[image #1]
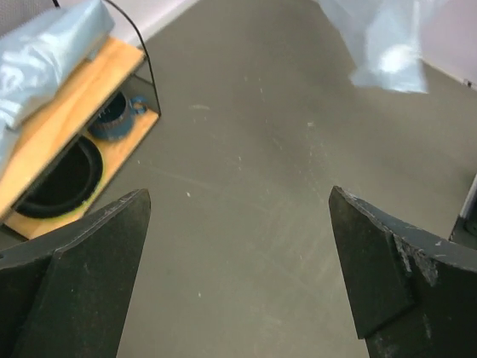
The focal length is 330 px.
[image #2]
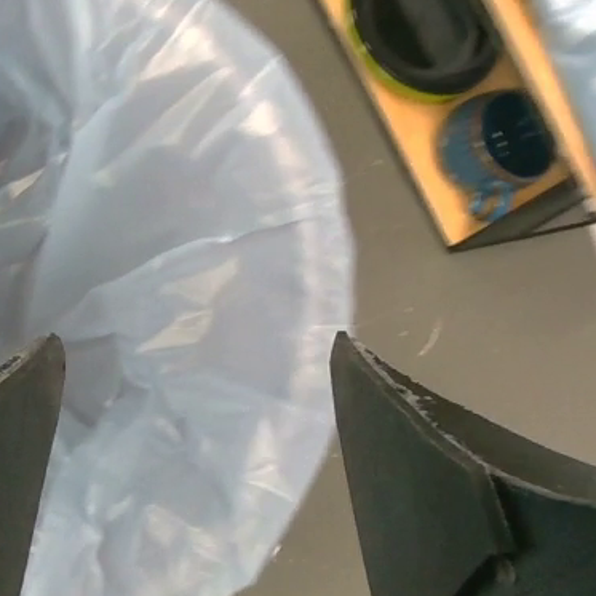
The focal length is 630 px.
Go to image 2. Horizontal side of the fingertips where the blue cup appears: right
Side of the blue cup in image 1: left.
